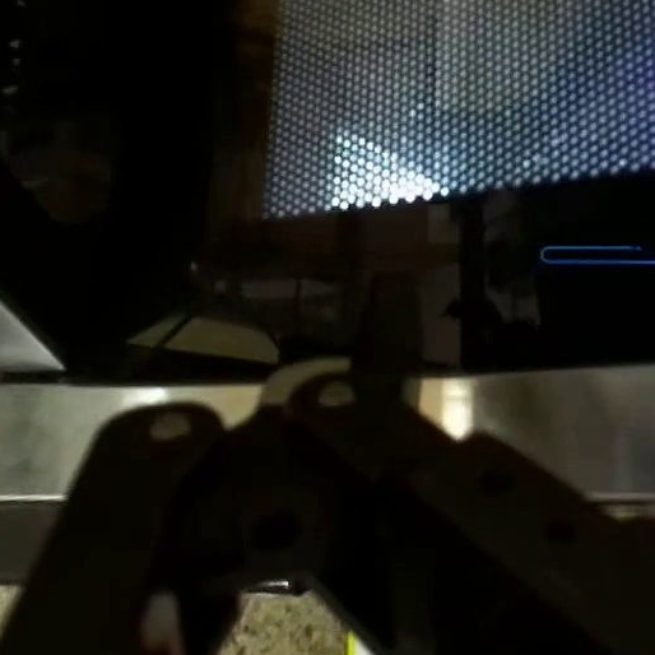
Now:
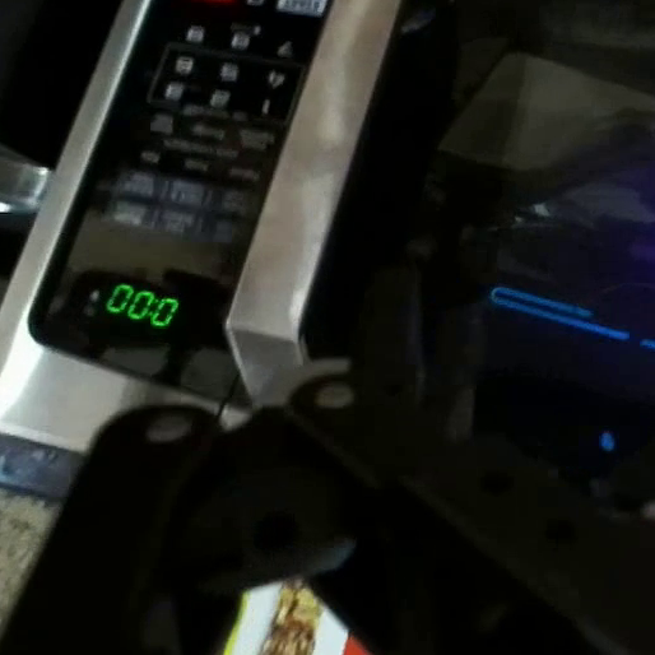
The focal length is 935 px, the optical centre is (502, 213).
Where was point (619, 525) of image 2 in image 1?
on the gripper
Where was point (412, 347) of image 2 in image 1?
on the gripper
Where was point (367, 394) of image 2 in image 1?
on the gripper
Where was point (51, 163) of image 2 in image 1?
out of view
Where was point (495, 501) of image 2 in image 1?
on the gripper
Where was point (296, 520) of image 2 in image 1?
on the gripper
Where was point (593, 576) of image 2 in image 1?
on the gripper
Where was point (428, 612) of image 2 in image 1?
on the gripper
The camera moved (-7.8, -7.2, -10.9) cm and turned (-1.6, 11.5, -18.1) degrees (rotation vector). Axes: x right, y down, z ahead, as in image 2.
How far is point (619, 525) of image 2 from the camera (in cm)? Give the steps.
Match in image 1: it moves with the camera, so can't triangulate
Depth ≈ 8.5 cm
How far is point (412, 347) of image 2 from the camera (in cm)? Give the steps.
Match in image 1: it moves with the camera, so can't triangulate
Depth ≈ 13.2 cm
